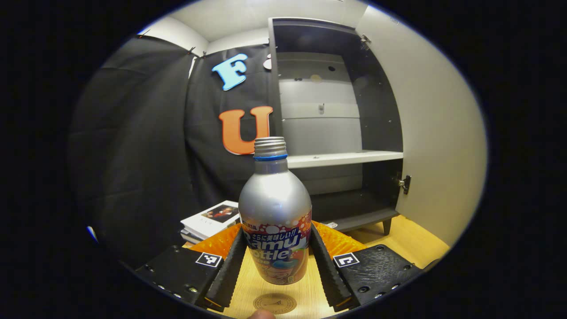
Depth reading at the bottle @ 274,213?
It's about 9.0 cm away.

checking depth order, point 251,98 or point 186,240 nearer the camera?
Point 186,240 is the nearer one.

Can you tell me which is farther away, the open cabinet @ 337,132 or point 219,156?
That's point 219,156.

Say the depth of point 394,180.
32.9 cm.

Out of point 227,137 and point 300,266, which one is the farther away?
Point 227,137, I'd say.

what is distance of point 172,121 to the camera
61.2 cm, roughly.

